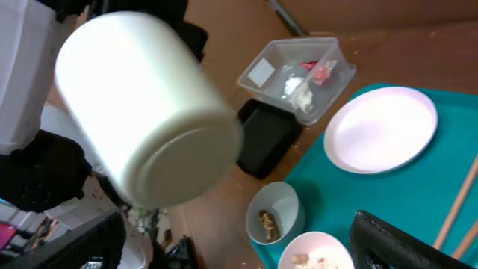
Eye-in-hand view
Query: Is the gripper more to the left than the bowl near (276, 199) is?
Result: yes
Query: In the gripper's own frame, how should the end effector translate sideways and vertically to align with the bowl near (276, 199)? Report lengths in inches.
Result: Go 3.1 inches right and 10.2 inches down.
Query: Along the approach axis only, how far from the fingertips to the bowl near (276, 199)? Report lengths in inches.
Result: Around 12.8 inches forward.
